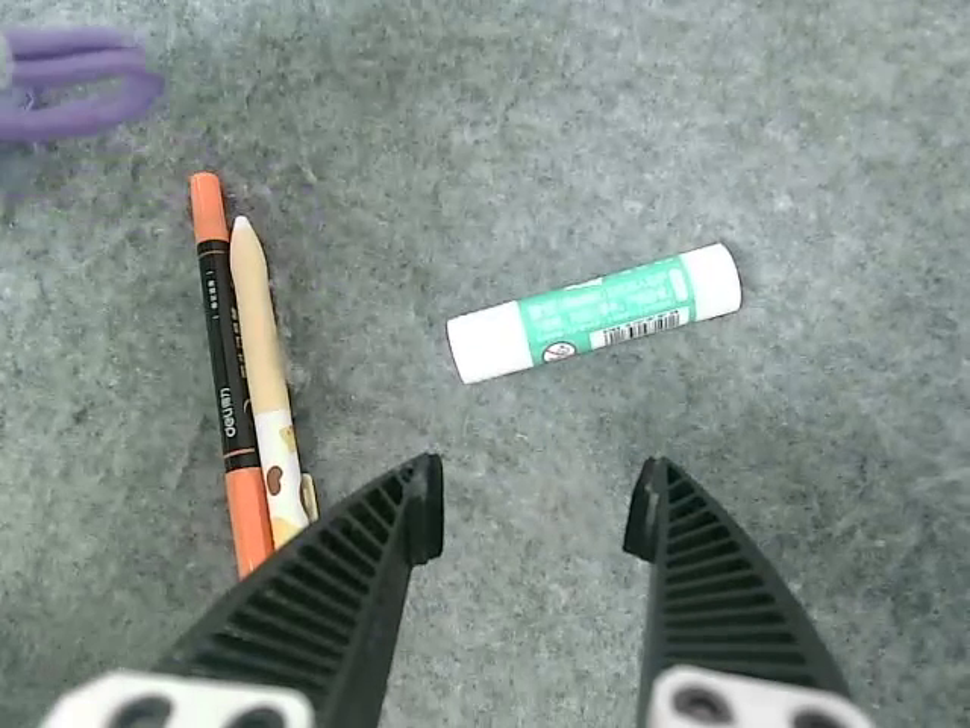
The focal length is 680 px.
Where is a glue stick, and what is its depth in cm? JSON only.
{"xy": [691, 287], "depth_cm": 19.2}
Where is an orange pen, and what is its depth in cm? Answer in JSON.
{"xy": [240, 455], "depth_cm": 20.4}
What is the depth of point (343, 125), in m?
0.240
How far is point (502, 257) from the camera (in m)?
0.219
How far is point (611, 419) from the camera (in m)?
0.203
